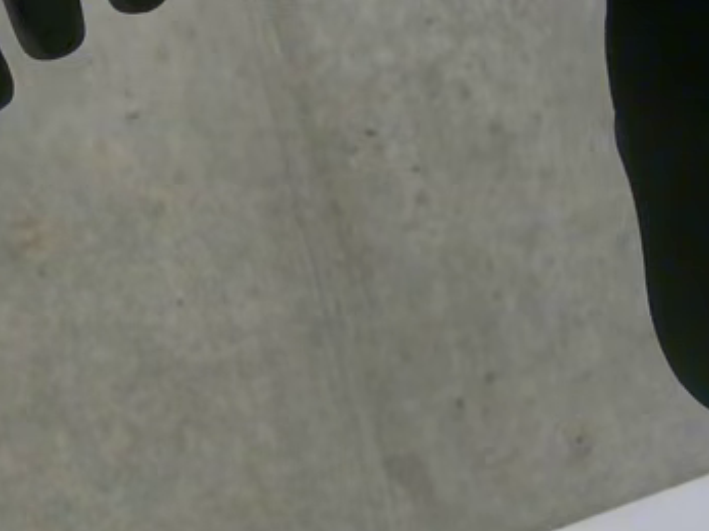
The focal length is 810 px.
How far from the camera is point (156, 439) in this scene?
0.707 meters

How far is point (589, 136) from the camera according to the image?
0.828 metres

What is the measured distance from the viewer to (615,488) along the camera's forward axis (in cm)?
83.4

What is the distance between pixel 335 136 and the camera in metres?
0.755

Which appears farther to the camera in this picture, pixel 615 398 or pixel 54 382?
pixel 615 398

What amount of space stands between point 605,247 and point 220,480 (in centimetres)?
44.5

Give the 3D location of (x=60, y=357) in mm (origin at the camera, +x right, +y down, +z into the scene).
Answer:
(-258, 81, 684)

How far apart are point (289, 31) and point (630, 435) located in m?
0.526

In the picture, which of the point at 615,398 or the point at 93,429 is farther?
the point at 615,398

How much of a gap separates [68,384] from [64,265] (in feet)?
0.343

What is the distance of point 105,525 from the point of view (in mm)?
693

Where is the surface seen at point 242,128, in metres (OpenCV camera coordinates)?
(-0.102, -0.125, 0.731)

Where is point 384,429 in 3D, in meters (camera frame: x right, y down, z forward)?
(0.027, 0.156, 0.766)

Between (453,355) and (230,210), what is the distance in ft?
0.841

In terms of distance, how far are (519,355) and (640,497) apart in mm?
201

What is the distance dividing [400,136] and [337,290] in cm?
15.8

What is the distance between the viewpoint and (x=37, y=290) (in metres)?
0.680

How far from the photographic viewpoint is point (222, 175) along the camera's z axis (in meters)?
0.726

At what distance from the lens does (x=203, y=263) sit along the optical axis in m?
0.720

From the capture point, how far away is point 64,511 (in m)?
0.684

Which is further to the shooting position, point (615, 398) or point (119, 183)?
point (615, 398)
